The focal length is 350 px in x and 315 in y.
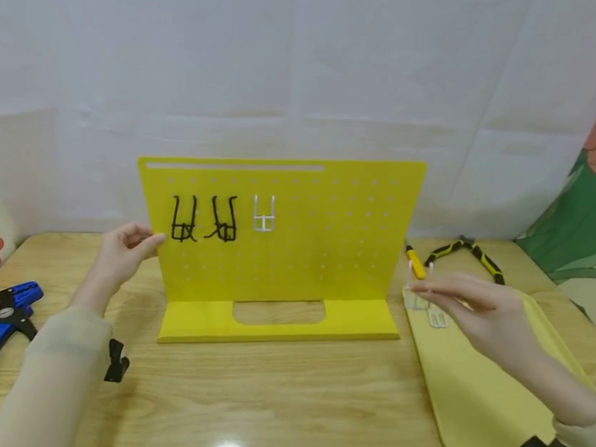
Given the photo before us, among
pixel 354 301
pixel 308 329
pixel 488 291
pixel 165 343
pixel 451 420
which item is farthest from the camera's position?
pixel 354 301

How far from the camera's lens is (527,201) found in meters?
0.686

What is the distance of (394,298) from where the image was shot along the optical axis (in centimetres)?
58.9

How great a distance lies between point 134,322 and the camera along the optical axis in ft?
1.647

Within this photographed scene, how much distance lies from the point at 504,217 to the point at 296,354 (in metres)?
0.515

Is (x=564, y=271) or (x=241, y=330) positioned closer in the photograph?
(x=241, y=330)

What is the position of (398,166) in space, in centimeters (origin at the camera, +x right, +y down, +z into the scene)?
(13.2, -8.3, 46.8)

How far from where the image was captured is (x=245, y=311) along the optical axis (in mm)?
543

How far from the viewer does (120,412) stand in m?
0.392

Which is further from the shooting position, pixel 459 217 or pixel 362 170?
pixel 459 217

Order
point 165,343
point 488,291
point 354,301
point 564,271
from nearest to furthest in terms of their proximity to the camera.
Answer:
point 488,291 → point 165,343 → point 354,301 → point 564,271

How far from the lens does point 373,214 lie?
498mm

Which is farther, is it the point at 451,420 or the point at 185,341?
the point at 185,341

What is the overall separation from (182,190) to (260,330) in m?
0.255

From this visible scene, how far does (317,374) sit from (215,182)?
314 mm

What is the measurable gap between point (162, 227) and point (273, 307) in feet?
0.738

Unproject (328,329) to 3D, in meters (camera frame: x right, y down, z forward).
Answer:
(0.047, 0.180, 0.530)

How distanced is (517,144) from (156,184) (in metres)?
0.593

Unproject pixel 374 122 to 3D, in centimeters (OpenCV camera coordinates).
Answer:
(12.8, -18.6, 59.6)

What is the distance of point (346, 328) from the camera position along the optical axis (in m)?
0.534

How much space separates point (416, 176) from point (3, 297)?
637 mm

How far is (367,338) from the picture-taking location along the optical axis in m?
0.523

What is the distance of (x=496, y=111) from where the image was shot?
598mm
